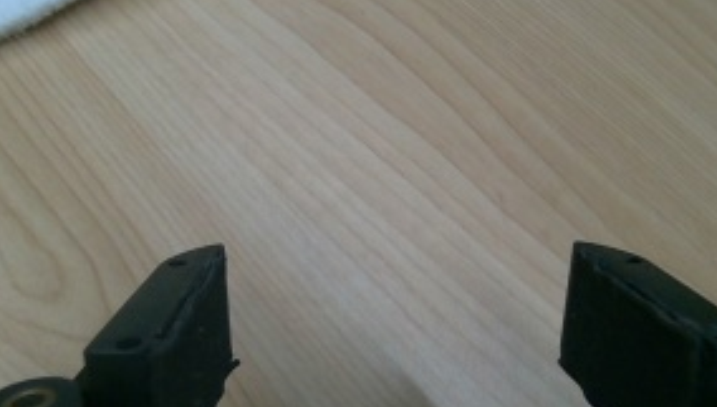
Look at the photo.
Query: Between pixel (304, 125) and pixel (132, 213), which is nearer the lens?
A. pixel (304, 125) B. pixel (132, 213)
Result: B. pixel (132, 213)
Query: Give me the range from the camera to pixel (170, 271).
A. 218 mm B. 53 mm C. 136 mm D. 85 mm
Result: D. 85 mm
Query: Find the difference in distance from the camera, pixel (329, 213) versus pixel (233, 355).
A. 23 mm B. 11 mm
Result: A. 23 mm
Query: So how far away from us is pixel (687, 365) in this picture?
A. 41 mm B. 15 mm C. 24 mm D. 68 mm
Result: D. 68 mm
Query: Depth of pixel (147, 228) from the viewer?
A. 76 mm B. 128 mm
Result: B. 128 mm
